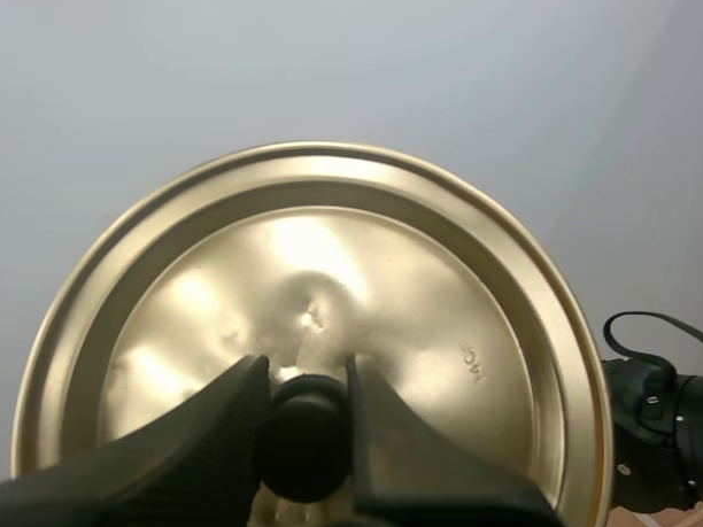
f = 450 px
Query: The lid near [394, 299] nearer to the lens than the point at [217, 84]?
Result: yep
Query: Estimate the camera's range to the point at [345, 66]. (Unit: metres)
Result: ~0.448 m
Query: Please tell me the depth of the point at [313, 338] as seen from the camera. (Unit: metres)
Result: ~0.139 m
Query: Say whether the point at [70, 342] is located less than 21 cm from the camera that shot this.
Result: yep
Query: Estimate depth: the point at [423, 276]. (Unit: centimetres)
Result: ~14.1 cm
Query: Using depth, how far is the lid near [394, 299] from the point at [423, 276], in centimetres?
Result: ~1.2 cm
